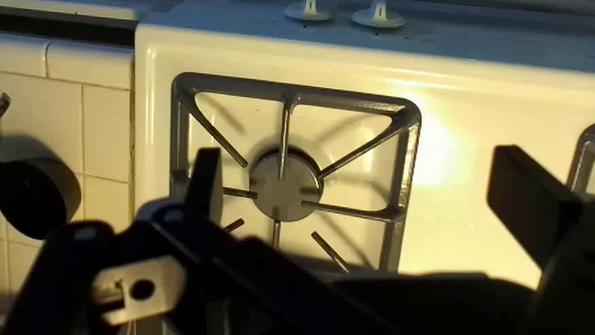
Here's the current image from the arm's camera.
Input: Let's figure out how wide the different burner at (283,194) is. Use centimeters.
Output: approximately 7.1 centimeters
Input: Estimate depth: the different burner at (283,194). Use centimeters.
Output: approximately 54.9 centimeters
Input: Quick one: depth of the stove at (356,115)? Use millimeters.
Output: approximately 521 millimeters
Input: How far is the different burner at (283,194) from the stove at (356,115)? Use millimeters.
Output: approximately 118 millimeters
